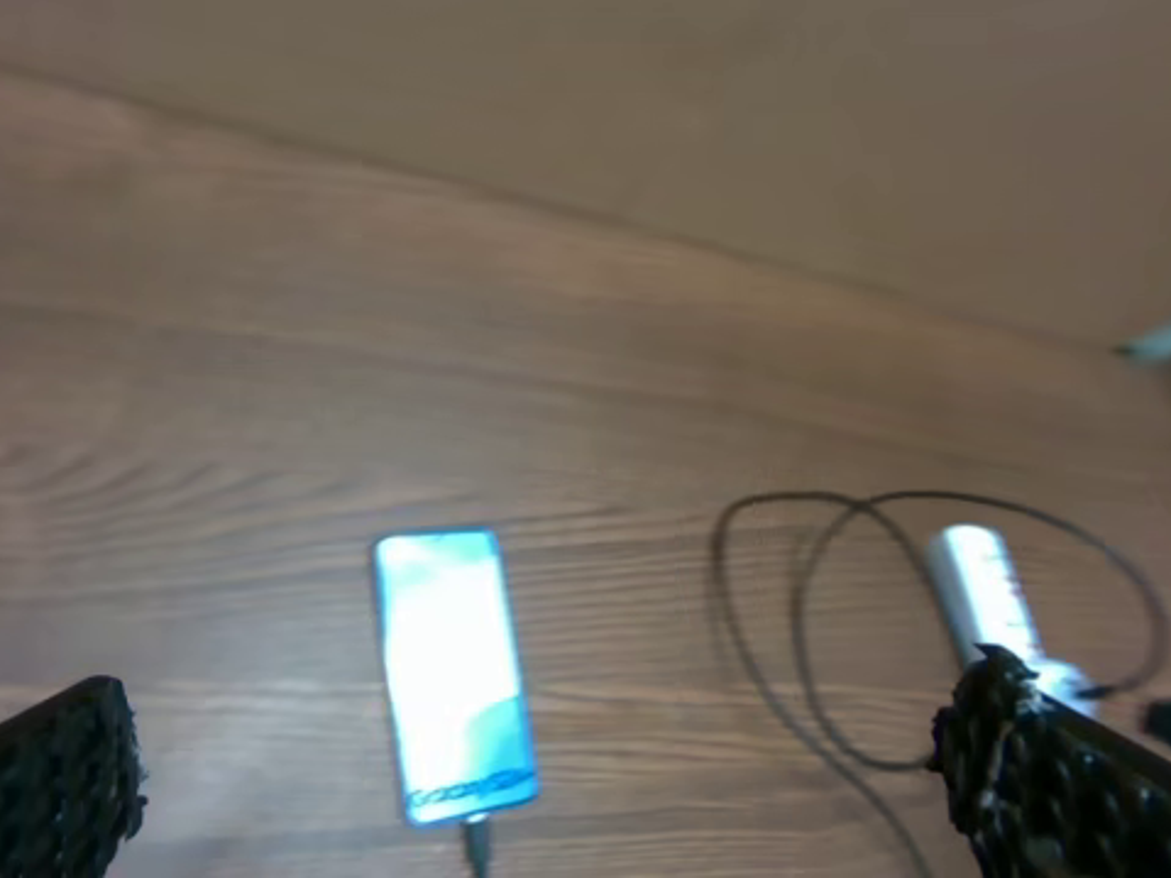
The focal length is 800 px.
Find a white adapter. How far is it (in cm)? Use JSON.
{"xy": [983, 605], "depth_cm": 62.3}
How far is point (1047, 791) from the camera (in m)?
0.077
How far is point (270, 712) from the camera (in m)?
0.411
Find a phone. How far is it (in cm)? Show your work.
Pixel: (451, 646)
Edges: (435, 534), (474, 813)
Apparent size = √((474 − 435)² + (813 − 534)²) = 282 px
True size ≈ 15.5 cm
Distance from the camera = focal length × true size ÷ apparent size = 800 × 15.5 ÷ 282 = 44.0 cm
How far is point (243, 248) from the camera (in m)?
0.517
